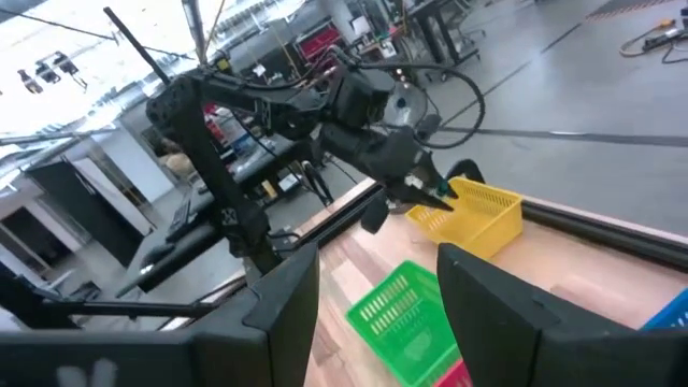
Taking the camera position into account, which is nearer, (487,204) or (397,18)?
(487,204)

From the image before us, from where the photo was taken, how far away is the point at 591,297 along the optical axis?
0.35 meters

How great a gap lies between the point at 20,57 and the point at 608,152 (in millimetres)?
5156

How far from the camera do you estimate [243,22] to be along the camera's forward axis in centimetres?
403.3

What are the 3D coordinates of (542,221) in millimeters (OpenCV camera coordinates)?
(268, 36, 471)

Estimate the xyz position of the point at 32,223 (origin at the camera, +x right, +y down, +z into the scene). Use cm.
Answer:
(-348.3, 30.5, 382.5)

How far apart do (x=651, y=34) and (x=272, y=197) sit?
3.48 metres

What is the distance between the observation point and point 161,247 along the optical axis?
3.762 feet

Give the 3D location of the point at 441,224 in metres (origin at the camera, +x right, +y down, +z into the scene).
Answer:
(0.159, 0.048, 0.581)

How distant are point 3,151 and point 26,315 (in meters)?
4.39

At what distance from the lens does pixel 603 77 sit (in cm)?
250.9

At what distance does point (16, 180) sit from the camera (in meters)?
3.72

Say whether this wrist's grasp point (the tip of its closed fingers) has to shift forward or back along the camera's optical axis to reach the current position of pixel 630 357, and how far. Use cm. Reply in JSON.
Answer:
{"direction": "back", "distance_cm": 6.8}

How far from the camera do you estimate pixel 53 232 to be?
3.91 metres

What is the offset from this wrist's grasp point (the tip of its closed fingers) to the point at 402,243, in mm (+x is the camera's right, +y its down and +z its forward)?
(89, 66, 505)

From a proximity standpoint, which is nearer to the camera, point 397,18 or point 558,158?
point 558,158

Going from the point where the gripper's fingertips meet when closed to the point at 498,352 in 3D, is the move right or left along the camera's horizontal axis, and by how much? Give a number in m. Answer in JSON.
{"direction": "right", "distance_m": 0.021}

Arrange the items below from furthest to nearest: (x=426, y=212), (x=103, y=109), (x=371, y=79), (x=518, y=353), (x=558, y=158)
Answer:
(x=103, y=109)
(x=558, y=158)
(x=426, y=212)
(x=371, y=79)
(x=518, y=353)

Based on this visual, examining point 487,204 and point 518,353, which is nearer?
point 518,353

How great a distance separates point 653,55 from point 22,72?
560.5 cm

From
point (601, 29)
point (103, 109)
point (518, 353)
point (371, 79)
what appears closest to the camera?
point (518, 353)

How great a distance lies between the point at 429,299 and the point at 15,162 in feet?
16.12

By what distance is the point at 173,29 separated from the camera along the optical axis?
3.59m

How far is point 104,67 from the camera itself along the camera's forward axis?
377.2 centimetres

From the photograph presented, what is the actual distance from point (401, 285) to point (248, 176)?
84.0 centimetres

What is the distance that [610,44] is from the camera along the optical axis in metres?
2.90

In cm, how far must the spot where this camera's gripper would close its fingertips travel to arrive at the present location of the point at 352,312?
36.3
